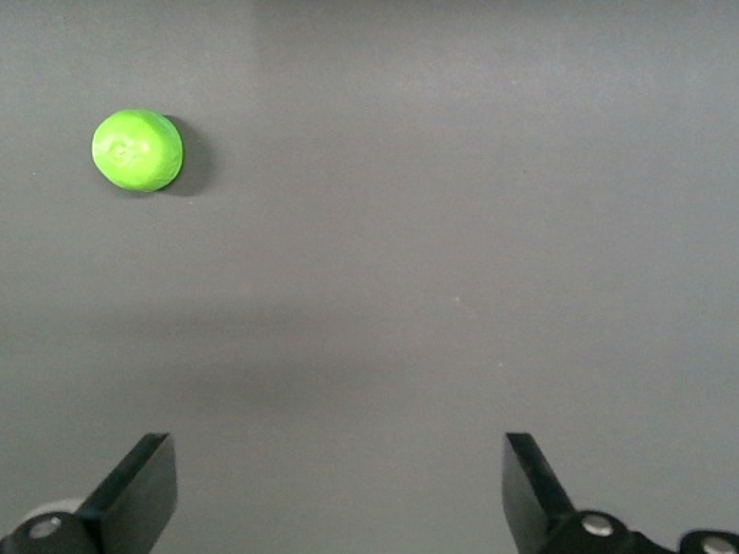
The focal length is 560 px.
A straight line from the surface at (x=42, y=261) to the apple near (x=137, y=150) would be 19.2cm long.
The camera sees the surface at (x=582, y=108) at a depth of 53.8cm.
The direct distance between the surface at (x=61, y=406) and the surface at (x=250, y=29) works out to 45.7cm.
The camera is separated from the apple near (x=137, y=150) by 49.7cm.
